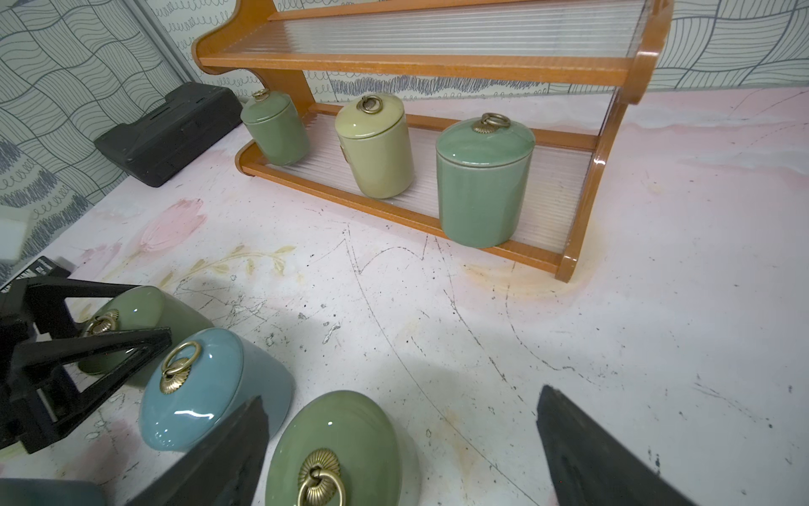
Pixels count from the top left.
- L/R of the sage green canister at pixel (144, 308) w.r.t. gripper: Left.
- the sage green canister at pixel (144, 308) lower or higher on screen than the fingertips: Higher.
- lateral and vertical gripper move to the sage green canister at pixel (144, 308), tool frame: 22.2 centimetres to the left, 6.5 centimetres down.
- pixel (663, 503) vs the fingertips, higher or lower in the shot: Lower.
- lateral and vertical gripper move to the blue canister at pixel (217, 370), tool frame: 12.5 centimetres to the left, 6.7 centimetres down.
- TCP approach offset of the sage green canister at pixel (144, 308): 13.1 centimetres.
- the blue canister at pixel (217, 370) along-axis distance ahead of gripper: 7.3 centimetres.
